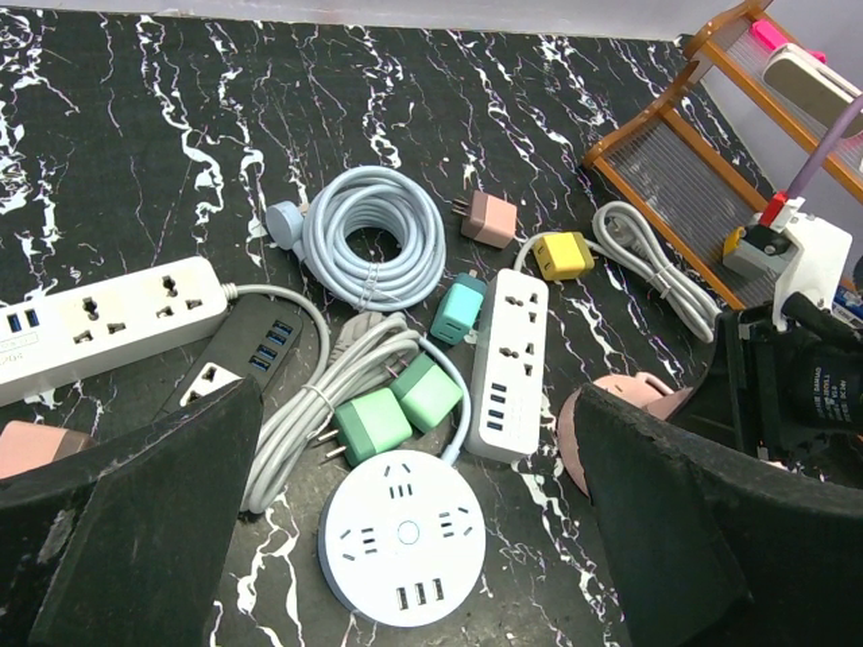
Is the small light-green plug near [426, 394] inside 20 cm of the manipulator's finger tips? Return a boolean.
false
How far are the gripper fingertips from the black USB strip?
23.9 cm
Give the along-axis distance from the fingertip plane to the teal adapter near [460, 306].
19.8 cm
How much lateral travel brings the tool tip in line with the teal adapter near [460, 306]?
right: 3.0 cm
